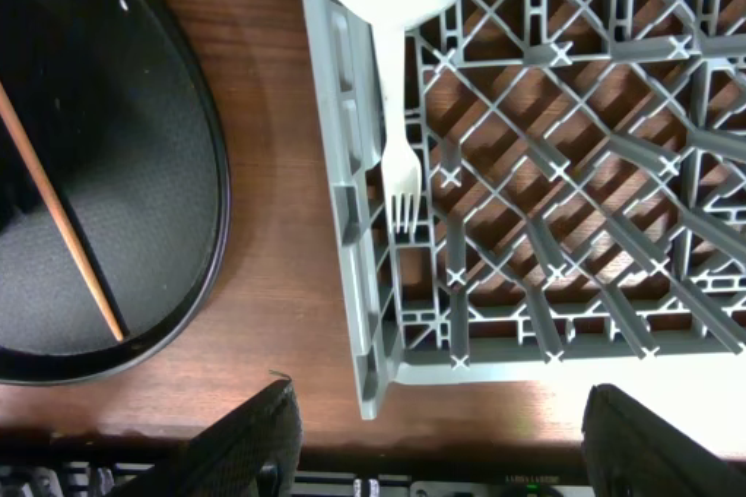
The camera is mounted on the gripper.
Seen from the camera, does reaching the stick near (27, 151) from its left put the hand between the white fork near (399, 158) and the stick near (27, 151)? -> No.
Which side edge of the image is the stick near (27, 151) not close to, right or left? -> Right.
